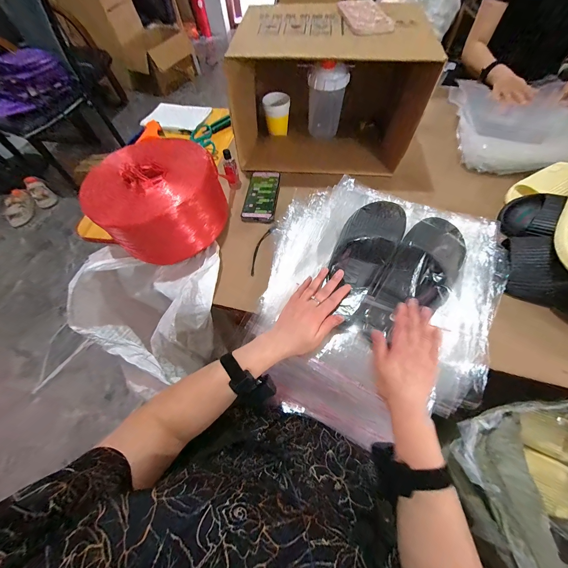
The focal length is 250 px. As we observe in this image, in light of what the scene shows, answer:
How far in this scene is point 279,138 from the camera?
75.2 cm

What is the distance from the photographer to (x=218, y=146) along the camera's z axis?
73.2cm

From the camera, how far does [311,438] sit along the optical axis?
16.84 inches

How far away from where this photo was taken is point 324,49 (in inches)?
19.70

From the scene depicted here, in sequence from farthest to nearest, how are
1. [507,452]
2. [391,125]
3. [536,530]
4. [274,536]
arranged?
[391,125] → [507,452] → [536,530] → [274,536]

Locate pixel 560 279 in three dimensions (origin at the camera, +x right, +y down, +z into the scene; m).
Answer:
(0.491, -0.007, 0.449)

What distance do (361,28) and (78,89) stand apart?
5.788ft

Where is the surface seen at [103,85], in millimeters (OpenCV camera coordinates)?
(-1366, -1506, 1917)

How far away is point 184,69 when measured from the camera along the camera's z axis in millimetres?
2187

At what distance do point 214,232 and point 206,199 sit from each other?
0.075m

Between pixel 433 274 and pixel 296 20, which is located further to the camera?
pixel 296 20

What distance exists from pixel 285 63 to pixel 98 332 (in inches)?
30.15

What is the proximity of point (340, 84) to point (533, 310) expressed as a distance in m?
0.641

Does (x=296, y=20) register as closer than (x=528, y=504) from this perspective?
No

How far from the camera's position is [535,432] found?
54.7 cm

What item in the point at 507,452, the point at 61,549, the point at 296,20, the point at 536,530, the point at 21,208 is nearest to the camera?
the point at 61,549

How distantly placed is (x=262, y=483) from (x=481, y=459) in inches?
18.89

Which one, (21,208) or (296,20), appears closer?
(296,20)

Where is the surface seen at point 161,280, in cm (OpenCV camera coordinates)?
(-25.7, -0.8, 53.1)

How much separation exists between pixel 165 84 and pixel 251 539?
9.085ft

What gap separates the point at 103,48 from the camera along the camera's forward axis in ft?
6.181

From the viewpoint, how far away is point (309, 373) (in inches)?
17.63

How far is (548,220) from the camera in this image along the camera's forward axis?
49.8 centimetres
